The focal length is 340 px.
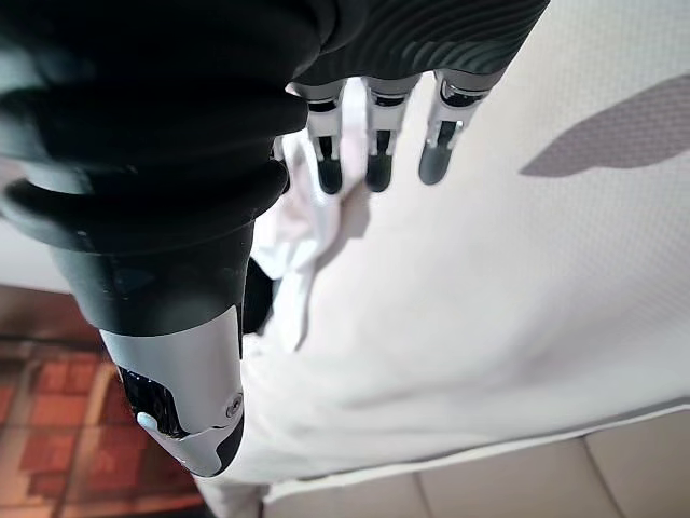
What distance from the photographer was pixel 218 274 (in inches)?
2.57

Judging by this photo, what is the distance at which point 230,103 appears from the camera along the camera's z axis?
5.0 cm

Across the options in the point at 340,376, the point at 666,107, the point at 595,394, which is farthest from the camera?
the point at 340,376

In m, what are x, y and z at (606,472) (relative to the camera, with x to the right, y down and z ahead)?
(0.225, 0.163, 0.277)

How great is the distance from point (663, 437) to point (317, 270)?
0.978 ft

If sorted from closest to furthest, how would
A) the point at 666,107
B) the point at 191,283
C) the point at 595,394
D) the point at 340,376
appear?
the point at 191,283
the point at 666,107
the point at 595,394
the point at 340,376

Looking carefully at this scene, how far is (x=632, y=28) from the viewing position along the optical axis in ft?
0.484

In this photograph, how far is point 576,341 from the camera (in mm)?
219

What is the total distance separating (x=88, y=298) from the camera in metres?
0.060

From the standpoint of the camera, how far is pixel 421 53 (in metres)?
0.090

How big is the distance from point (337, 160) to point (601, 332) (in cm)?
19.2

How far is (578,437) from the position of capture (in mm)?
294

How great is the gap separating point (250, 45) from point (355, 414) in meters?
0.374

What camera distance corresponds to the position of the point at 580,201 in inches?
6.99

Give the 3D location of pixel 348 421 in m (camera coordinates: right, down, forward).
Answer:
(0.020, 0.167, 0.385)

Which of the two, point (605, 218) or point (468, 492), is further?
point (468, 492)

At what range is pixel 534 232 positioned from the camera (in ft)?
0.643

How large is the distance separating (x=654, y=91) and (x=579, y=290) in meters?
0.102

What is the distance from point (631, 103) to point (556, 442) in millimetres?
285

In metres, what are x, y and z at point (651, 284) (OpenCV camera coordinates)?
(0.169, 0.006, 0.179)

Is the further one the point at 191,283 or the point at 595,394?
the point at 595,394

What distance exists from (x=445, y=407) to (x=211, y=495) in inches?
31.45

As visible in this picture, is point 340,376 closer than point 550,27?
No
